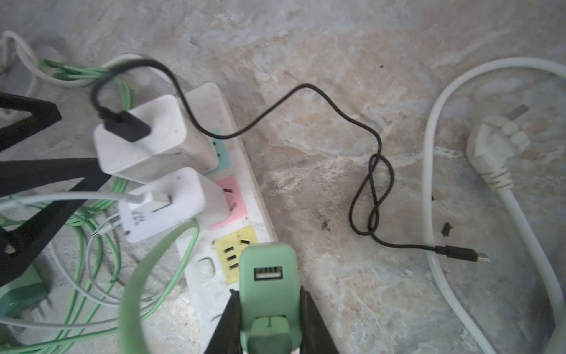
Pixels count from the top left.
Check: the surface at (x=394, y=161) nearer than 11 centimetres to camera? (yes/no)
No.
What distance is the surface at (x=376, y=163) from the camera at? In cm, please. No need to be exact. Spell it out.
Eighteen centimetres.
What is the distance between the camera and the surface at (x=169, y=22)? In cm, please. No need to be exact. Spell it out.
Twenty-three centimetres.
Please report the distance between the lens and the surface at (x=141, y=97). In cm, please. No need to be exact. Spell it out.
Twenty-two centimetres.
